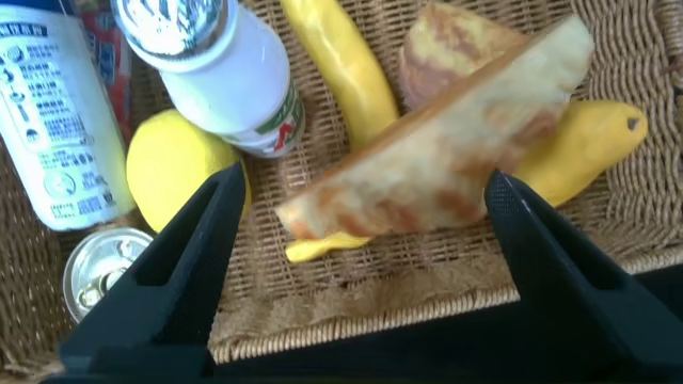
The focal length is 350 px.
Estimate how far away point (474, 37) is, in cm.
18.1
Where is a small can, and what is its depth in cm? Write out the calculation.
Position in the image: (108, 251)
Edge pixels: (65, 298), (129, 227)
Size in the image = √((129 - 65)² + (298 - 227)²) = 96 px
Physical size ≈ 5.2 cm
Distance from the camera = focal length · physical size / size in the image = 350 · 5.2 / 96 = 19.0 cm
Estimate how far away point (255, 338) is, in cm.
18.3
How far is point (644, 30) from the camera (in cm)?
20.4
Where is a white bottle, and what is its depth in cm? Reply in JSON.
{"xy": [215, 49], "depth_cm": 10.0}
